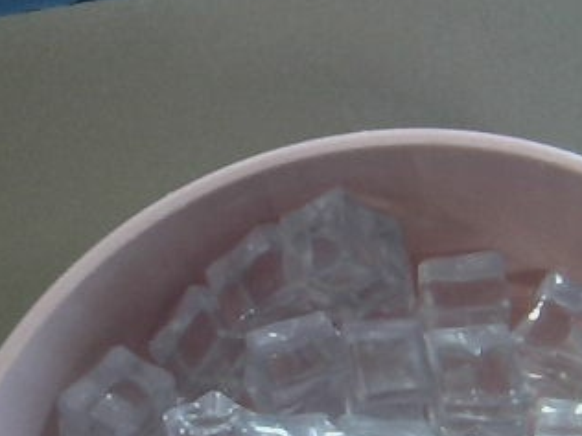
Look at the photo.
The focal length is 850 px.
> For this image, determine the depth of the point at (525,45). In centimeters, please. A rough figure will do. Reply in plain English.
29 cm or so.
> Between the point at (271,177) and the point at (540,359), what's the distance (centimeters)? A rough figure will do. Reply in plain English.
approx 9 cm
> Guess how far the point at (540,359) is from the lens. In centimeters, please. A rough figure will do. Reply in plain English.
The camera is 22 cm from the point at (540,359).
